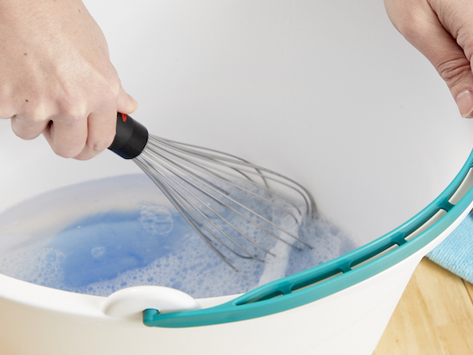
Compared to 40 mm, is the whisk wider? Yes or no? yes
